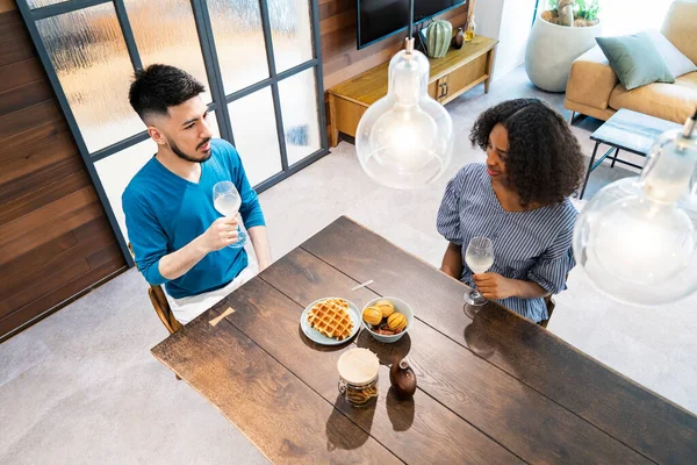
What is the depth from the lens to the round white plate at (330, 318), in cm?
156.8
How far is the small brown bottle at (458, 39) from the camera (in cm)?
410.9
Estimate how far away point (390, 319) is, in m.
1.535
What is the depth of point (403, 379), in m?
1.356
